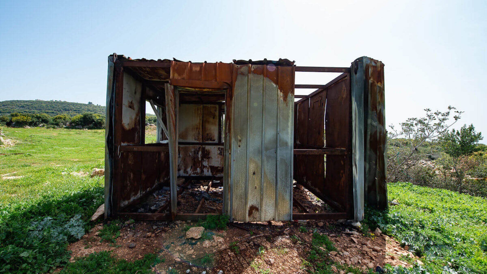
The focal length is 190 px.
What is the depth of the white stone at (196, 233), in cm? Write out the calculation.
Edge pixels: (186, 232), (203, 232)
True size ≈ 27.2 cm
Size in the image = 203 - 186 = 17 px
Distance = focal length · true size / size in the image = 190 · 27.2 / 17 = 304.0 cm
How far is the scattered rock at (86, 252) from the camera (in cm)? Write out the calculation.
Edge pixels: (78, 252), (94, 252)
True size ≈ 22.8 cm
Size in the image = 94 - 78 = 16 px
Distance = focal length · true size / size in the image = 190 · 22.8 / 16 = 270.8 cm
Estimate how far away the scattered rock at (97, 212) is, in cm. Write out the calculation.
Edge pixels: (104, 204), (90, 220)
True size ≈ 38.3 cm
Size in the image = √((104 - 90)² + (220 - 204)²) = 21 px
Distance = focal length · true size / size in the image = 190 · 38.3 / 21 = 346.5 cm
